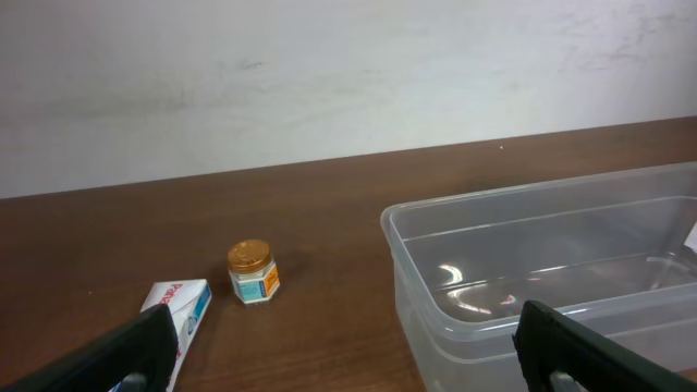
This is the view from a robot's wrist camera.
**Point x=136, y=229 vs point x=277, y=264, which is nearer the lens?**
Point x=277, y=264

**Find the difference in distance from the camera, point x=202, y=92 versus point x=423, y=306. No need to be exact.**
14 inches

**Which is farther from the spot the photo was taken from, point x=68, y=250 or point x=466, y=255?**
Point x=68, y=250

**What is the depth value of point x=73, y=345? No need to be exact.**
12 inches

